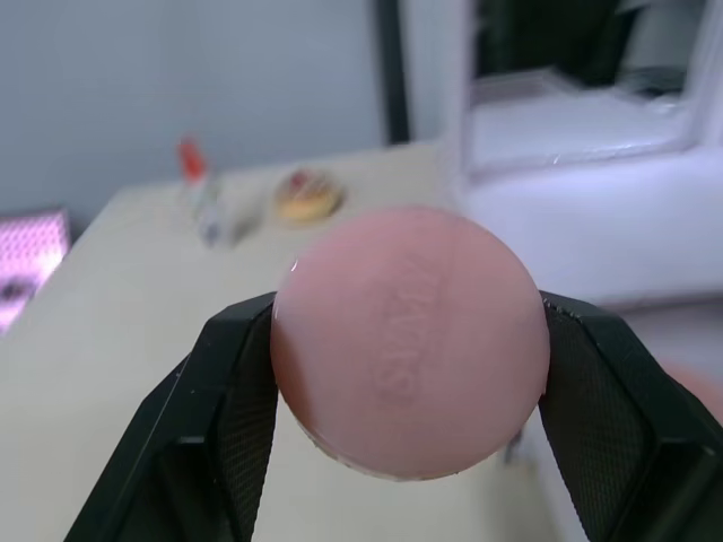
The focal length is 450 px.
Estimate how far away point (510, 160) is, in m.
0.266
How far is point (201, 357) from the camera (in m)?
0.072
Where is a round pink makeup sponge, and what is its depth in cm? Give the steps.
Position in the image: (410, 339)
Edges: (298, 420), (523, 266)
Apparent size = sqrt((523 - 298)^2 + (420 - 266)^2) = 273 px
Physical size: about 5.5 cm
Depth = focal length * physical size / apparent size = 450 * 5.5 / 273 = 9.1 cm
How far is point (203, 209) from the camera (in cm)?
48.4
